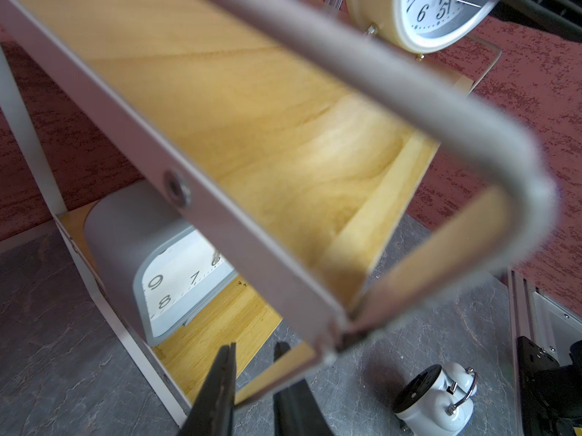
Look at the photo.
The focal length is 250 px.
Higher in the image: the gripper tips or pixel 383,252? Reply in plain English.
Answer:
Pixel 383,252 is higher in the image.
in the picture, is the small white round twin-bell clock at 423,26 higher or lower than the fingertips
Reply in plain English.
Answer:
In the picture, the small white round twin-bell clock at 423,26 appears higher than the fingertips.
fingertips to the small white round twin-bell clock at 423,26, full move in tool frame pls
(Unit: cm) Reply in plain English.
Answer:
10.7 centimetres right, 11.9 centimetres up and 12.6 centimetres forward, relative to the hand.
